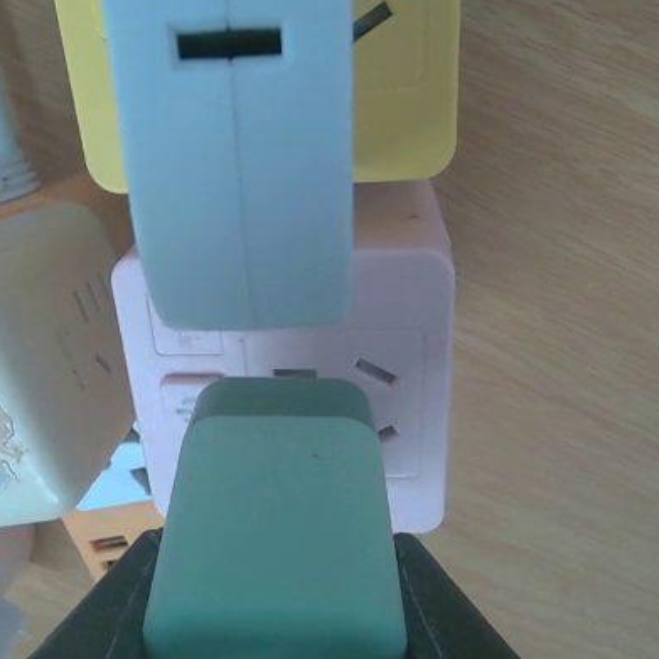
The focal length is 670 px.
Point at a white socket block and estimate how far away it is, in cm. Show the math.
Location: (391, 348)
Edges: (127, 357), (450, 357)
Span in the image = 450 - 127 = 323 px
Physical span ≈ 5.7 cm
Distance = focal length * physical span / span in the image = 670 * 5.7 / 323 = 11.8 cm
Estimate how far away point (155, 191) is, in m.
0.052
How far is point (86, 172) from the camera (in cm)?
19.7
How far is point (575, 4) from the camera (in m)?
0.161
